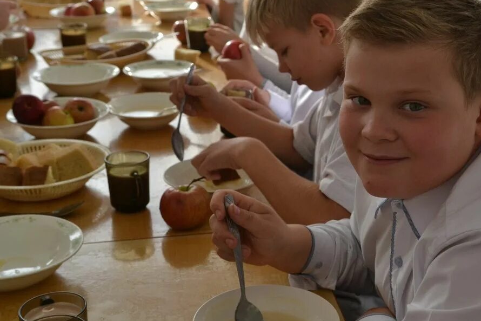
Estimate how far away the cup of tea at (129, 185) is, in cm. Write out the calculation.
Edge pixels: (127, 150), (127, 213)
True size ≈ 12.5 cm
Apparent size = 213 - 150 = 63 px
Focal length ≈ 740 px
Distance = focal length * true size / apparent size = 740 * 12.5 / 63 = 146.8 cm
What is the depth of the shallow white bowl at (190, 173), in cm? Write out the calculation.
Edge pixels: (164, 172), (253, 184)
True size ≈ 19.7 cm
Apparent size = sqrt((253 - 164)^2 + (184 - 172)^2) = 90 px
Distance = focal length * true size / apparent size = 740 * 19.7 / 90 = 162.0 cm
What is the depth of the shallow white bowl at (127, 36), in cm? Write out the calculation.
Edge pixels: (102, 35), (163, 36)
True size ≈ 23.2 cm
Apparent size = sqrt((163 - 102)^2 + (36 - 35)^2) = 61 px
Distance = focal length * true size / apparent size = 740 * 23.2 / 61 = 281.4 cm
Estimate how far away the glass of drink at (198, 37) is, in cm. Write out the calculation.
Edge pixels: (201, 17), (201, 52)
True size ≈ 12.9 cm
Apparent size = 52 - 17 = 35 px
Distance = focal length * true size / apparent size = 740 * 12.9 / 35 = 272.7 cm
